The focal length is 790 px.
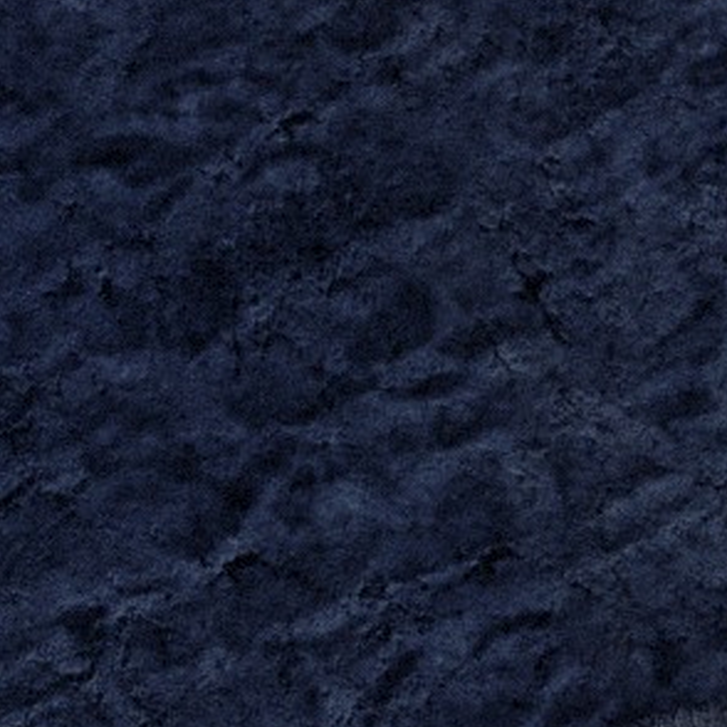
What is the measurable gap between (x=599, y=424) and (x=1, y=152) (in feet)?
5.15

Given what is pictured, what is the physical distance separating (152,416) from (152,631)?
488 millimetres

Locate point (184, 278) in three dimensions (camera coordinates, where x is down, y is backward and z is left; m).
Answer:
(-0.21, -1.84, 0.44)

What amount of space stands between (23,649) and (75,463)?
0.42m

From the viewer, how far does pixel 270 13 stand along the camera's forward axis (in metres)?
1.87

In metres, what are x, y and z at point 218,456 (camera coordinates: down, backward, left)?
(0.21, -1.87, 0.35)

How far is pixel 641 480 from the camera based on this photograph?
2066mm

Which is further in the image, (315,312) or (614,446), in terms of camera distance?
(614,446)

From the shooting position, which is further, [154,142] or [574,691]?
[574,691]

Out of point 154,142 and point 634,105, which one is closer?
point 154,142

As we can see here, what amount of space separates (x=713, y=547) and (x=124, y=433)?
143 cm

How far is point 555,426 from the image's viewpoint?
2.02 metres

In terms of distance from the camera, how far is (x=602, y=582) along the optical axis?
207 cm

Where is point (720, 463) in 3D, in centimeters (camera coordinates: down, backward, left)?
(22, -210, -83)

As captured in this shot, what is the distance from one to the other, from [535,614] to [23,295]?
1430 millimetres

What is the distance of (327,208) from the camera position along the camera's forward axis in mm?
1912

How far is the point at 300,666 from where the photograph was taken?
6.34ft

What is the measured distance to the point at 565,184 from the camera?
2003mm

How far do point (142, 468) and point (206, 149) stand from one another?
0.78m

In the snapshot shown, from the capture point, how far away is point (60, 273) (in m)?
1.76

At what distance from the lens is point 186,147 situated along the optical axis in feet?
6.02
